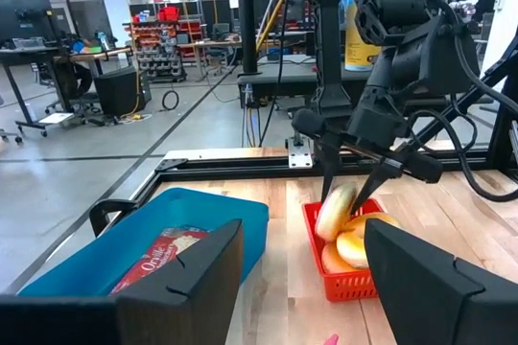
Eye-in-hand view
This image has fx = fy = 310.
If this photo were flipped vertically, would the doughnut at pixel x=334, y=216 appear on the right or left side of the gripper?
Right.
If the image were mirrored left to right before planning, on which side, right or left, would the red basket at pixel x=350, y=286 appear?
Left.
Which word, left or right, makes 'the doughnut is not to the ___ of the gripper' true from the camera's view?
Left.
